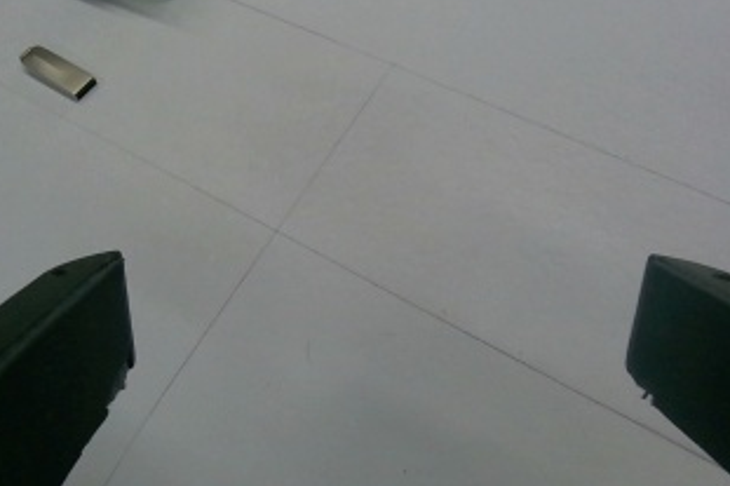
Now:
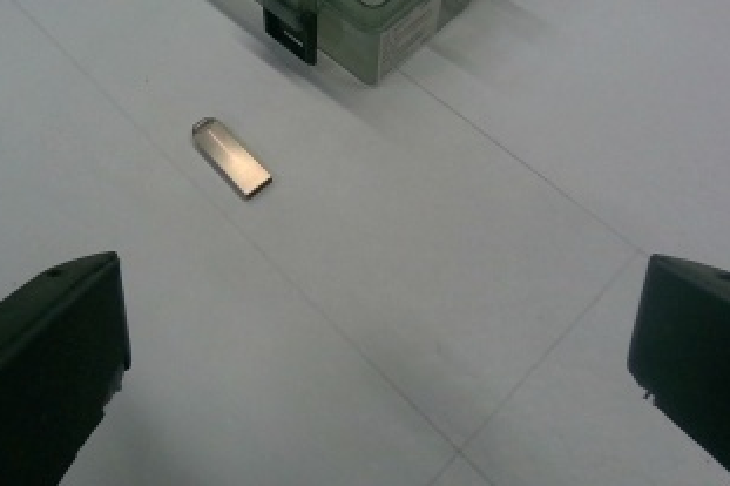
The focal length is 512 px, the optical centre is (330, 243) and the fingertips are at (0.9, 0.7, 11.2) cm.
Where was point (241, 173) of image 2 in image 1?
[67, 80]
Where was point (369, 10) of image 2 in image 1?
out of view
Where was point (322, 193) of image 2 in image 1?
[140, 82]
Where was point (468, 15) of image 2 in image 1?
out of view
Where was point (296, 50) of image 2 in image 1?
out of view
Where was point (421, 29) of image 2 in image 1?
out of view
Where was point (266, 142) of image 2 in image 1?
[86, 54]
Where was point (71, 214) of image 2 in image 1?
out of view
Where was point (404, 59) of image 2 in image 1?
out of view
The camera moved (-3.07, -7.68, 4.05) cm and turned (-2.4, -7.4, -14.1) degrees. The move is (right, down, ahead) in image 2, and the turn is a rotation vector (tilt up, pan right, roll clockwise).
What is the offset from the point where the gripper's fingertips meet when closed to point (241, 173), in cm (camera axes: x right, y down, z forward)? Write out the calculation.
Match in image 1: (67, 80)
Lens distortion: small
With the camera's turn undone = (67, 80) rotated by (2.4, 7.4, 14.1) degrees = (189, 15)
Shift in y = 15 - 173 = -158 px
Pixels from centre = 15 - 243 = -228 px
Depth = (focal length × move down - pixels from centre × move ahead) / shift = (512 × (-7.68) - (-228) × 4.05) / (-158) = (-3932.16 - (-923.4)) / (-158) = -3008.76 / (-158) = 19.0 cm
Right of the camera = (x - centre x) × depth / focal length = (241 - 330) × 19.0 / 512 = -3.3 cm
Down from the camera = (y - centre y) × depth / focal length = (173 - 243) × 19.0 / 512 = -2.6 cm
Offset = (right, down, depth) - fingertips = (-3.3, -2.6, 19.0) - (0.9, 0.7, 11.2) = (-4.2, -3.3, 7.8) cm
Would closing now pinch that exact spot? no
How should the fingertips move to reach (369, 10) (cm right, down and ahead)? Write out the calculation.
Match in image 1: out of view, so can't triangulate
Depth ≈ 16.6 cm
Right of the camera = (x - centre x) × depth / focal length = (369 - 330) × 16.6 / 512 = 1.3 cm
Down from the camera = (y - centre y) × depth / focal length = (10 - 243) × 16.6 / 512 = -7.6 cm
Offset = (right, down, depth) - fingertips = (1.3, -7.6, 16.6) - (0.9, 0.7, 11.2) = (0.4, -8.3, 5.4) cm
Would closing now pinch that exact spot? no
